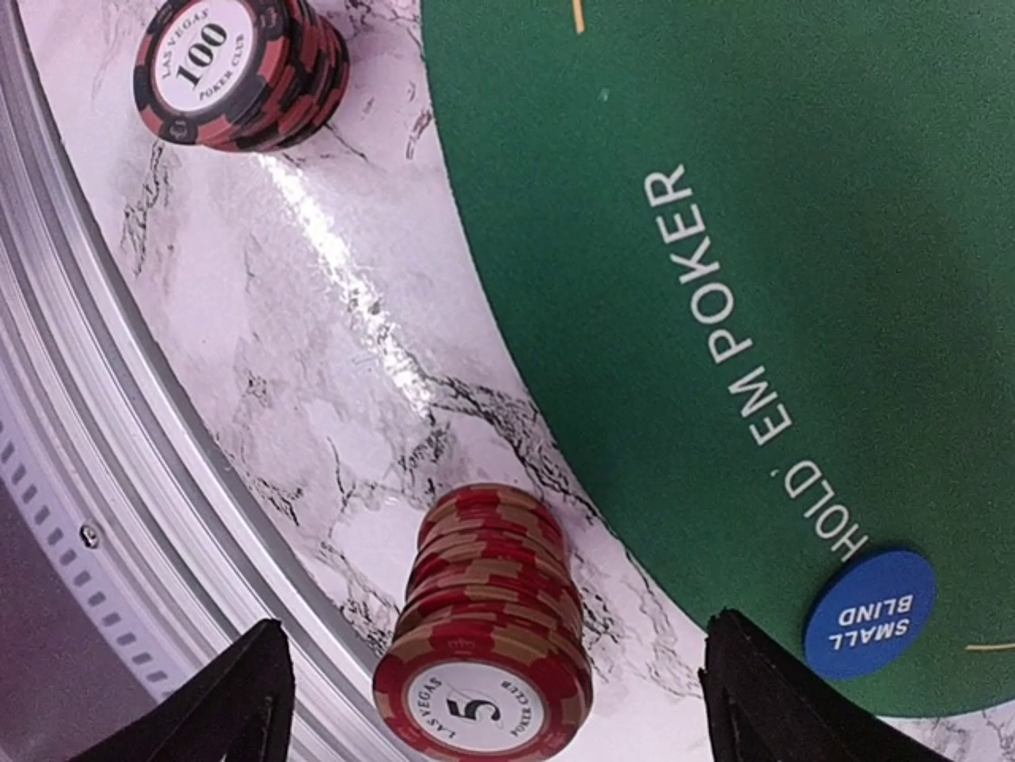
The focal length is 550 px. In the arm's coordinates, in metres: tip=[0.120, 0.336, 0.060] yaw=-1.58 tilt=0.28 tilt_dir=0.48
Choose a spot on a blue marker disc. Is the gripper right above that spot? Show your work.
Blue marker disc: pixel (873, 615)
Spot straight below the gripper: (500, 654)
Error right in the image ~ 0.109 m
Error up in the image ~ -0.028 m, ignoring height (the point only appears above the landing spot because of the viewpoint)
Image right, in the arm's axes = (cos(yaw), sin(yaw)) = (cos(-1.58), sin(-1.58)) = (-0.009, -1.000)
Image up, in the arm's axes = (-sin(yaw), cos(yaw)) = (1.000, -0.009)
Move = error right * image right + error up * image up = 0.109 * (-0.009, -1.000) + (-0.028) * (1.000, -0.009) = (-0.029, -0.109) m
Target = tip + move = (0.120, 0.336) + (-0.029, -0.109) = (0.091, 0.227) m
Length of the move = sqrt((-0.029)**2 + (-0.109)**2) = 0.113 m
Lined up (within 0.02 m)? 0.113 >= 0.02, so no
